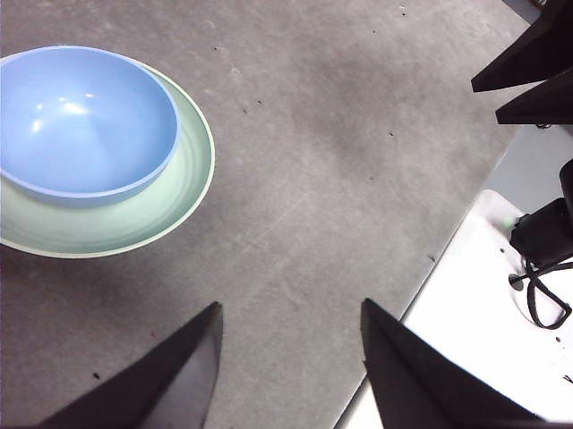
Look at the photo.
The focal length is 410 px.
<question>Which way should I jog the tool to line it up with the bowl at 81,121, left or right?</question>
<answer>I'm going with left.</answer>
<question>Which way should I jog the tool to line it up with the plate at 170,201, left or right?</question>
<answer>I'm going with left.</answer>
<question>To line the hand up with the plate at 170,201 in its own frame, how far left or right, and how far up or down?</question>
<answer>Move the gripper 9.3 centimeters to the left and 2.7 centimeters down.</answer>
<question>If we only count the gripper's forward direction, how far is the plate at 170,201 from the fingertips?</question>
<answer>About 18.5 centimeters.</answer>
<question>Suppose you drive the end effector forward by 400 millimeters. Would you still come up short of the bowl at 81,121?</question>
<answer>no</answer>
